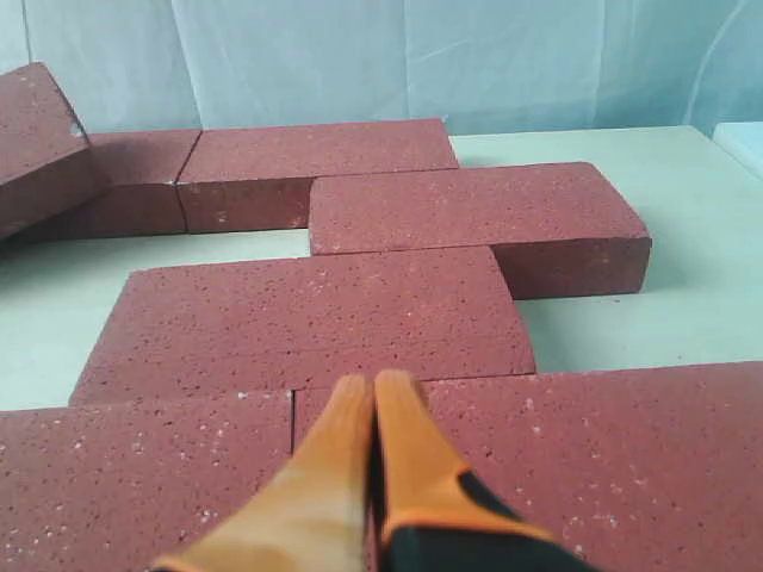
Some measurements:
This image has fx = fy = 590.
the brick seen at <565, 237> L-R distance from jaws (cm; use signs: + is left):
-13
tool tip to the brick seen at <565, 237> along axis (cm):
28
